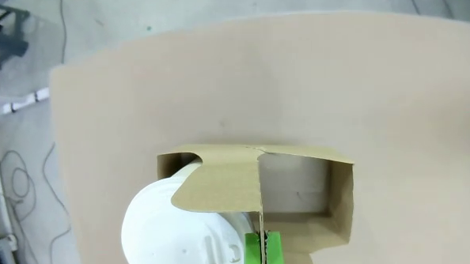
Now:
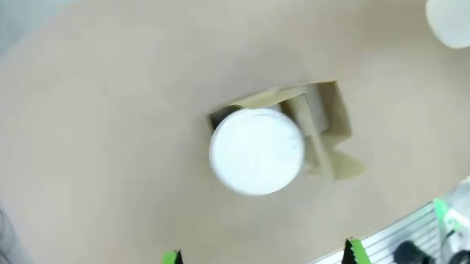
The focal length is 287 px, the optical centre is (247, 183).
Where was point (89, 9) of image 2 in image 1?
[222, 33]
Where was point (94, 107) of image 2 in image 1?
[203, 135]
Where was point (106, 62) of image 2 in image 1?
[228, 96]
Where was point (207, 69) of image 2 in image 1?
[323, 137]
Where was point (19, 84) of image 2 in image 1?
[122, 80]
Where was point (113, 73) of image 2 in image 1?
[233, 109]
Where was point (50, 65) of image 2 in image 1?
[165, 74]
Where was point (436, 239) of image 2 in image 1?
out of view
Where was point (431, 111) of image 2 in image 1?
out of view
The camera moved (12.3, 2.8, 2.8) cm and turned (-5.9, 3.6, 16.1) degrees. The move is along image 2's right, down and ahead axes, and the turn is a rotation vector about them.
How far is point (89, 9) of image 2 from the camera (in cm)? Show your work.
Same point in image 1: (222, 33)
Lens distortion: too large to triangulate
Estimated depth ≈ 35.6 cm
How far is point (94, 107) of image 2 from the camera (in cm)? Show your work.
Same point in image 1: (203, 135)
Lens distortion: too large to triangulate
Estimated depth ≈ 40.5 cm
